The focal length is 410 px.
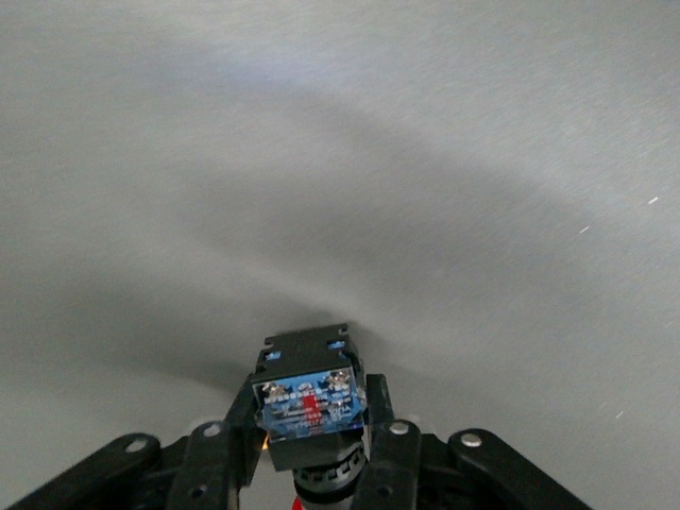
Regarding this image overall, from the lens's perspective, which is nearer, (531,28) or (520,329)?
(531,28)

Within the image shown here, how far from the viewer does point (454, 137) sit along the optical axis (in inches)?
5.32

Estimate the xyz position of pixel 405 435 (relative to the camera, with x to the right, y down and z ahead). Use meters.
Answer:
(0.017, 0.049, 0.114)

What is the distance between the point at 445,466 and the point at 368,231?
0.254 feet

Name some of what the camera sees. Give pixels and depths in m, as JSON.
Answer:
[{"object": "red-capped button", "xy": [333, 483], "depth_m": 0.137}]

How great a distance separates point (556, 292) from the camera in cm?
15.5

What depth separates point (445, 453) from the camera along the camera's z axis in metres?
0.113

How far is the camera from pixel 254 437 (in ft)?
0.445

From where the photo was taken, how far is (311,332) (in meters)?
0.155

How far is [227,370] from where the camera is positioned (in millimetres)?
167

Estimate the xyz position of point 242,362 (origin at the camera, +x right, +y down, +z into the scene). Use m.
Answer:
(-0.040, 0.042, 0.165)

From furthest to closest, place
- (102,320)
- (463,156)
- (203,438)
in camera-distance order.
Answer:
(102,320)
(463,156)
(203,438)

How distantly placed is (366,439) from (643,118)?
0.474ft

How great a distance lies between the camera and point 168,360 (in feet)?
0.543

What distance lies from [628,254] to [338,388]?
0.116 m

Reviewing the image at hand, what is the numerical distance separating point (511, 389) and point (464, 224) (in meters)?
0.076

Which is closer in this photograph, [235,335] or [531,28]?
[531,28]

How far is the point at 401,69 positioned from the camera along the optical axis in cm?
12.8
